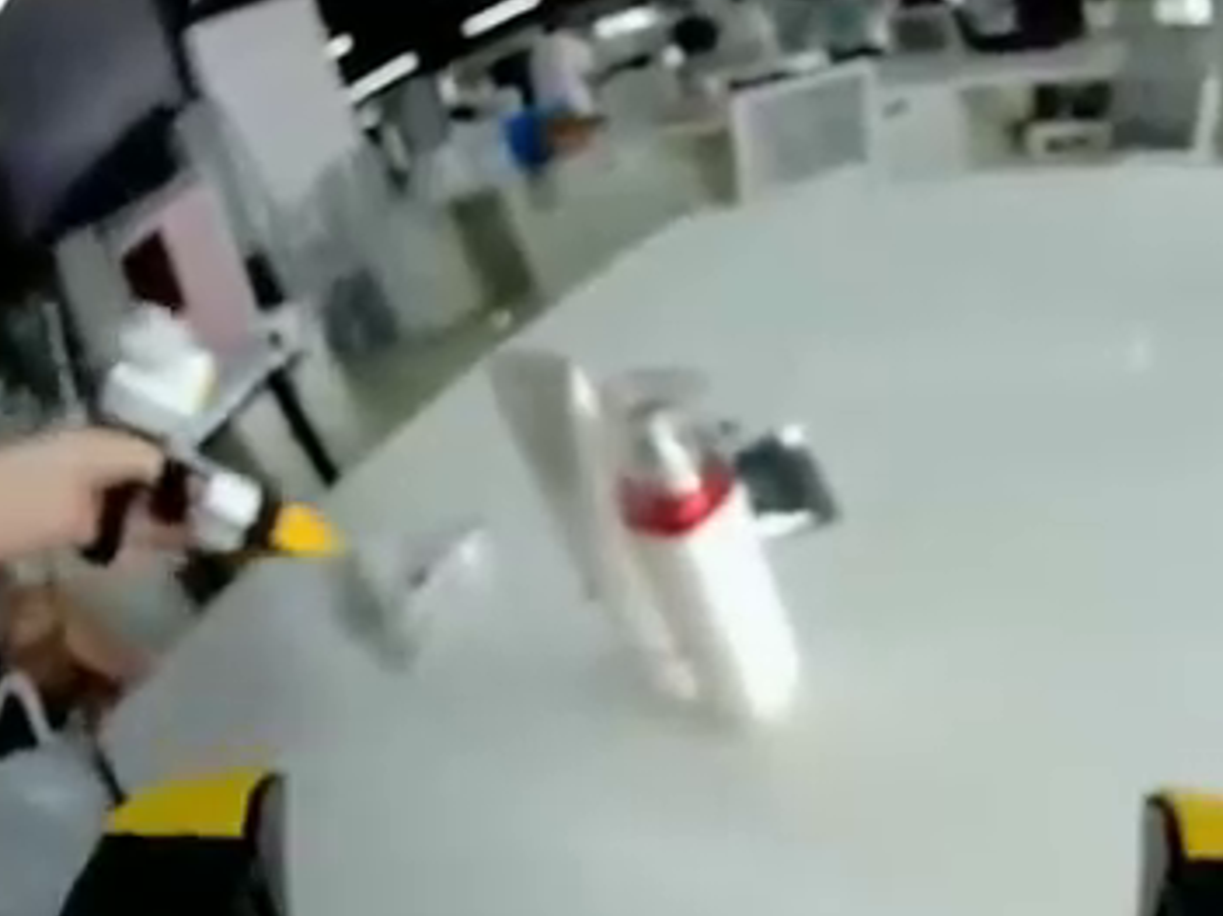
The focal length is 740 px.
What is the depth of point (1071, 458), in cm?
41.2
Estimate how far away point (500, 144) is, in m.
2.915
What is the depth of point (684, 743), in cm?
32.5
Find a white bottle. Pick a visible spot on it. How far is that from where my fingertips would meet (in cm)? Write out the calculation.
Where the fingertips would meet: at (778, 757), depth ~ 12.8 cm
White bottle: at (698, 548), depth ~ 26.6 cm
Ahead = object depth - fingertip depth = 26.6 - 12.8 = 13.8 cm
Right of the fingertips ~ -1.8 cm
Down from the fingertips ~ -2.2 cm
Total distance = sqrt(ahead**2 + right**2 + down**2) = sqrt(13.8**2 + (-1.8)**2 + (-2.2)**2) = 14.1 cm
